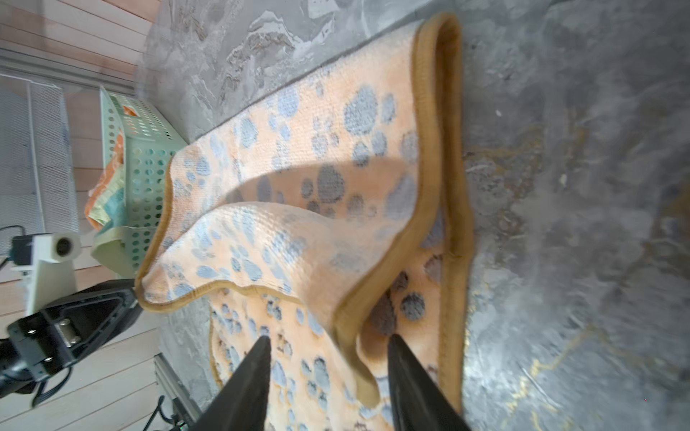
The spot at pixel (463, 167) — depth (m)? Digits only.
0.12
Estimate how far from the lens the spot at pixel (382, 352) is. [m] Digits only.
0.15
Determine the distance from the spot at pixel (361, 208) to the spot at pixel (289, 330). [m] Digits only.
0.14
